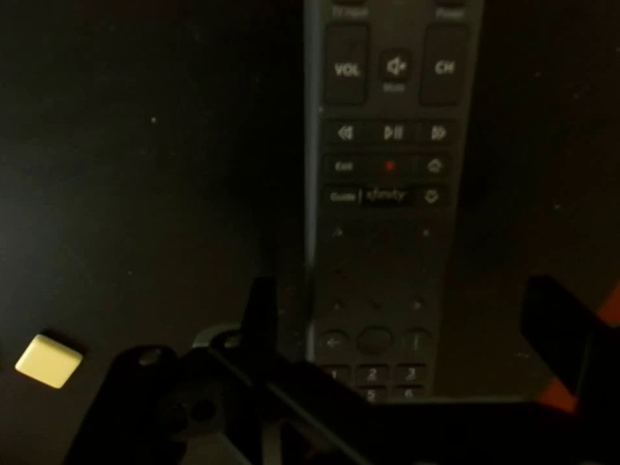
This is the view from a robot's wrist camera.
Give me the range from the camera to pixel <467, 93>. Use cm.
Approx. 12.9 centimeters.
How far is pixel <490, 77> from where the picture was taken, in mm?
Approx. 146 millimeters.
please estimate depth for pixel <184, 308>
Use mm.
Approx. 183 millimeters.
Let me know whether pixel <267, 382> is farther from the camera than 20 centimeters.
No.
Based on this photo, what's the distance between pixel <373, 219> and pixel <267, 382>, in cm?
Approx. 6.7 centimeters.
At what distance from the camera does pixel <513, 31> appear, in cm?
Approx. 14.0 centimeters.
